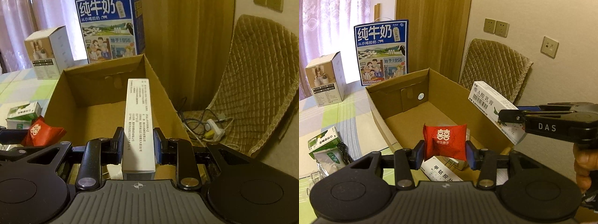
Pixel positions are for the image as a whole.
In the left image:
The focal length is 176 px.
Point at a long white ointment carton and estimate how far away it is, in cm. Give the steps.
Pixel: (139, 127)
Endpoints: (124, 129), (153, 129)
Apparent span = 153 - 124 = 29 px
Actual span ≈ 2.2 cm
Distance from the camera = focal length × actual span / apparent span = 176 × 2.2 / 29 = 13.4 cm
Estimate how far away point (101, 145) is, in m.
0.094
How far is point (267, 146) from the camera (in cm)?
56.9
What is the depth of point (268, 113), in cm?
47.6
